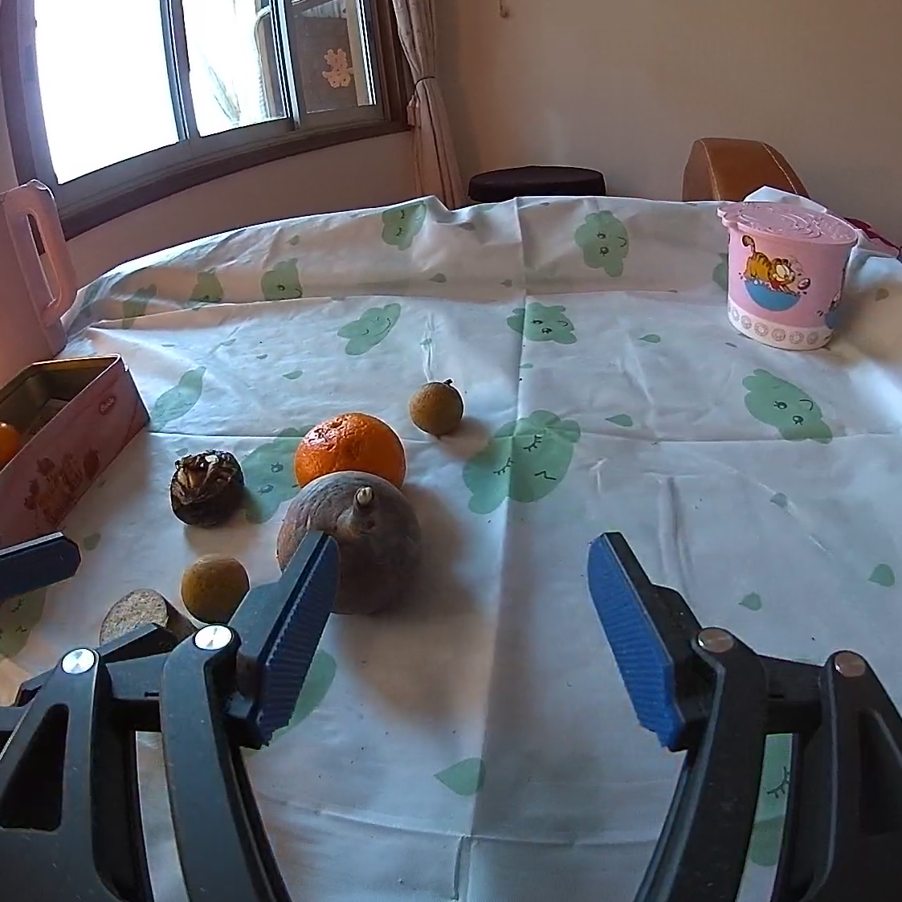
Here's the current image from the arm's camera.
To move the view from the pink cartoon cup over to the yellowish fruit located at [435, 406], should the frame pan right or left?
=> Left
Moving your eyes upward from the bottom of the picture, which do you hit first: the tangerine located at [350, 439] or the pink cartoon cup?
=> The tangerine
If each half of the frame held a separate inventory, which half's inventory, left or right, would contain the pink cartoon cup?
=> Right
